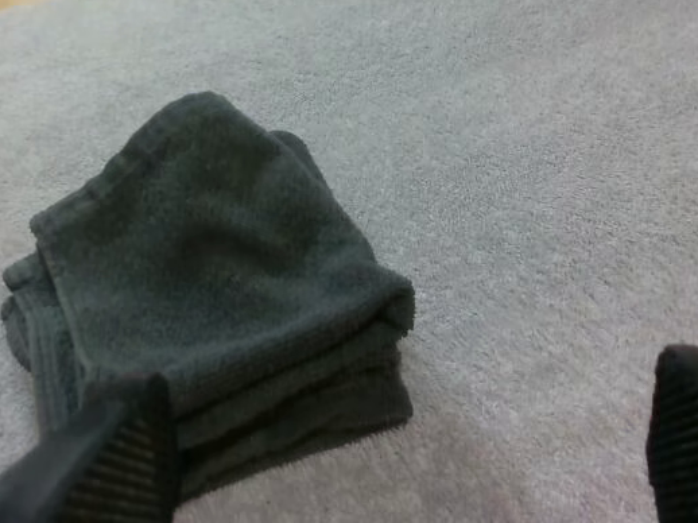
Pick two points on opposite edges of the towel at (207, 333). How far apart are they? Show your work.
Actual size ≈ 16.0 cm
Endpoints: (90, 179), (301, 456)
Apparent size = √((301 − 90)² + (456 − 179)²) = 348 px
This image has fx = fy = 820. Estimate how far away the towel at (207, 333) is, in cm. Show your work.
Distance = focal length × actual size / apparent size = 820 × 16.0 / 348 = 37.7 cm
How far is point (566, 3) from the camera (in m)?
0.531
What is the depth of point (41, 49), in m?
0.583
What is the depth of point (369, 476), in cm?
33.3
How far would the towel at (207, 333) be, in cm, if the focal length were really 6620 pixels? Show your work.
Distance = focal length × actual size / apparent size = 6620 × 16.0 / 348 = 304.4 cm
